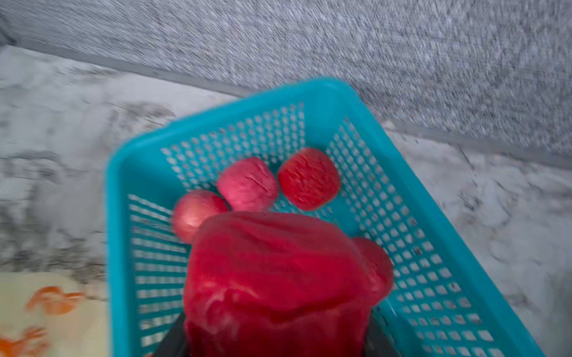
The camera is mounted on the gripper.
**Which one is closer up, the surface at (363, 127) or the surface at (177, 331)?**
the surface at (177, 331)

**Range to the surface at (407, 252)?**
25.4cm

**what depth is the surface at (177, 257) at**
26.6cm

